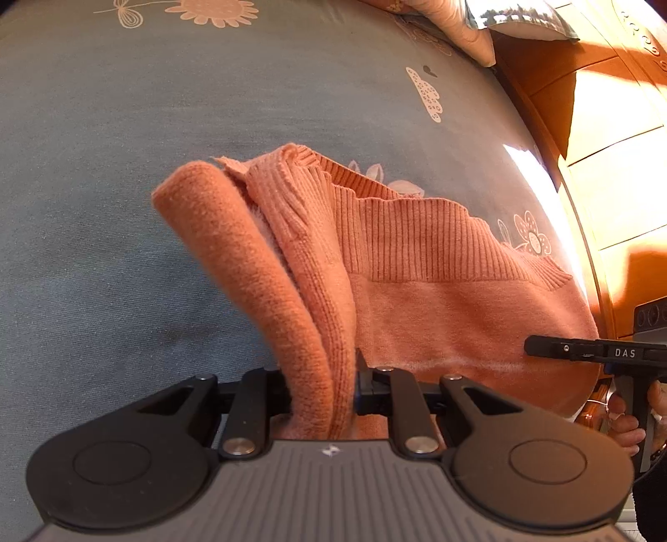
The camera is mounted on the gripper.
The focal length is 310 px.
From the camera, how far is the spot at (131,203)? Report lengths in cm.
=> 19.8 cm
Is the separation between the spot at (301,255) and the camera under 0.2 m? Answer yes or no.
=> Yes
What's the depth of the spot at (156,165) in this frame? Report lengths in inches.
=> 8.4 in
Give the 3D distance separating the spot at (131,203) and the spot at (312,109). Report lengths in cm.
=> 21.8 cm
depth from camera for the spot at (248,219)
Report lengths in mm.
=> 91 mm
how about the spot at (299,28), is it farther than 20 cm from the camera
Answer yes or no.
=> Yes
